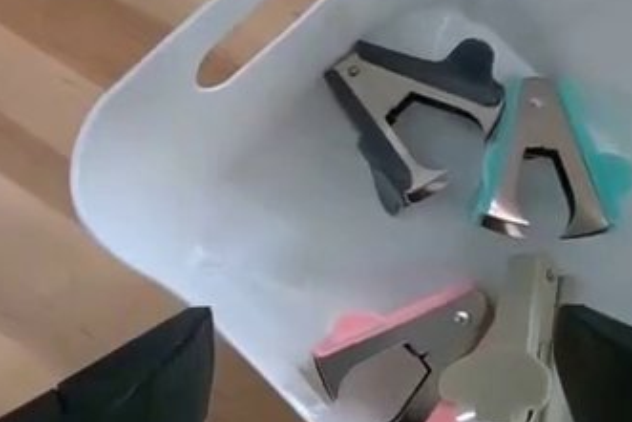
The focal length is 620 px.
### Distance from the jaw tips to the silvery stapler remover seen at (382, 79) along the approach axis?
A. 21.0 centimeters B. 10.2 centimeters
B

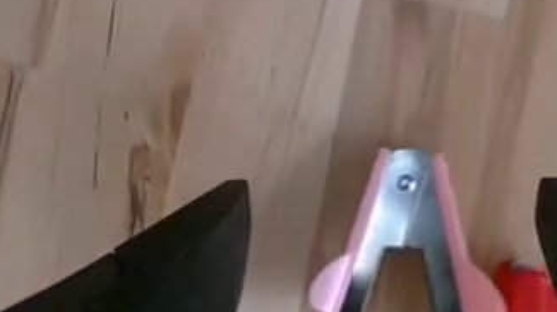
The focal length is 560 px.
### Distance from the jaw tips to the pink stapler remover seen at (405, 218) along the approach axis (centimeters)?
2.9 centimeters

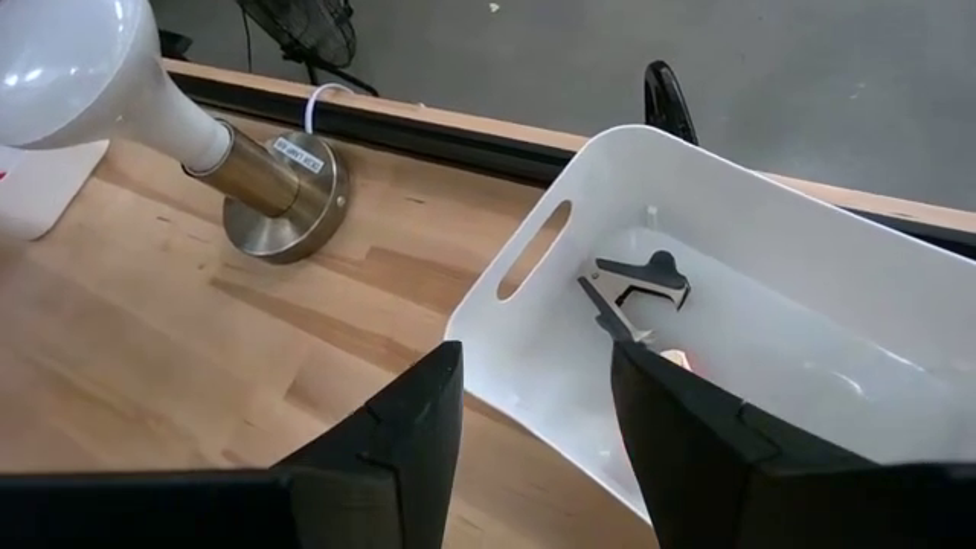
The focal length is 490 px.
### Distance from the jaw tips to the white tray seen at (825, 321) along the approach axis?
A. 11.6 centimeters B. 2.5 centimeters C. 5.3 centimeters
A

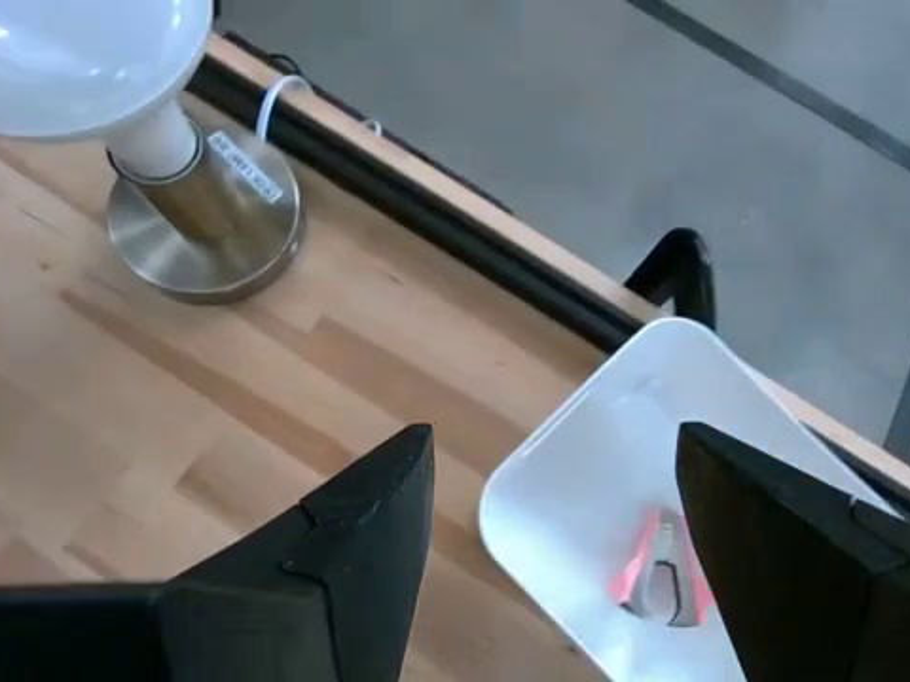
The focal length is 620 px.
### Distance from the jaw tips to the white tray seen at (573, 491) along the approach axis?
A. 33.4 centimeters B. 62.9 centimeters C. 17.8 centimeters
C

